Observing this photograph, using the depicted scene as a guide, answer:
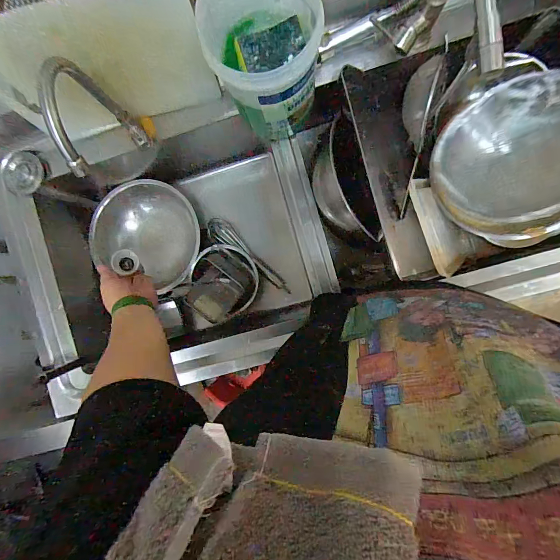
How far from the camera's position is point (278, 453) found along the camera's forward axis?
194 mm

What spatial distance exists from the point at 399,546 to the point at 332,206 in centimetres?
55.7

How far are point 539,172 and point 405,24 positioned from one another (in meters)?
0.319

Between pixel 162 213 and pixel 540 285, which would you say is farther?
pixel 162 213

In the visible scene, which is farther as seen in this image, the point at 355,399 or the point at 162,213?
the point at 162,213

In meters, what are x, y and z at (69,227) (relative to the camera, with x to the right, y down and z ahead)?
(-0.479, -0.119, 0.768)

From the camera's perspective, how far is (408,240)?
0.647 m

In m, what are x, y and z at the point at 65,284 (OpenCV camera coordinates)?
(-0.473, 0.009, 0.748)

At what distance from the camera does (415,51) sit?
24.20 inches

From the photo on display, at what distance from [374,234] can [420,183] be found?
13.0 cm

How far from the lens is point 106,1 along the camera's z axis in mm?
517

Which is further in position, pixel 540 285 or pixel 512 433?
pixel 540 285

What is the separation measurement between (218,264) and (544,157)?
63.7 cm

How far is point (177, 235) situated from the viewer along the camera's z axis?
3.033ft

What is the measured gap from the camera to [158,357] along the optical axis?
0.480m

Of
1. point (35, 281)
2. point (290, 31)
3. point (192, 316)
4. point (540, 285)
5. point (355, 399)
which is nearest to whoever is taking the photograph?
point (355, 399)

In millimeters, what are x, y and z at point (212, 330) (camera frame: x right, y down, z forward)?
(-165, 121, 833)

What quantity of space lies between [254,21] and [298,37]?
0.068 meters

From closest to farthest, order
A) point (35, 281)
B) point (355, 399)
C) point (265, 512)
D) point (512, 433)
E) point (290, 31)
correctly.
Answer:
1. point (265, 512)
2. point (512, 433)
3. point (355, 399)
4. point (290, 31)
5. point (35, 281)

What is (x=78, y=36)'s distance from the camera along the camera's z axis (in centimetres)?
51.2

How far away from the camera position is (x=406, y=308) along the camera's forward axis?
1.068ft

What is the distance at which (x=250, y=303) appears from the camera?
0.841 metres

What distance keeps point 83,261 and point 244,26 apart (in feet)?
2.015
